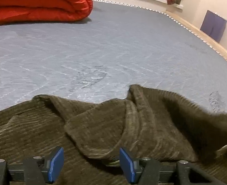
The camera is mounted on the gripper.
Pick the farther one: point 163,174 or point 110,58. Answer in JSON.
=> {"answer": "point 110,58"}
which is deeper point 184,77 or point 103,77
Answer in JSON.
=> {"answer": "point 184,77"}
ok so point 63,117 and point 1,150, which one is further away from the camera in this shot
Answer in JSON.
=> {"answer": "point 63,117"}
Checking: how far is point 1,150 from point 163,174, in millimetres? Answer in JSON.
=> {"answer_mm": 193}
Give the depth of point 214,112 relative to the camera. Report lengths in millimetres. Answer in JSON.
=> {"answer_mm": 453}
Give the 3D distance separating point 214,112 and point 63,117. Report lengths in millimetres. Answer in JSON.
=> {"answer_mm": 436}
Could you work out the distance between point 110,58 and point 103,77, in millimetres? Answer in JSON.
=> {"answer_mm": 112}
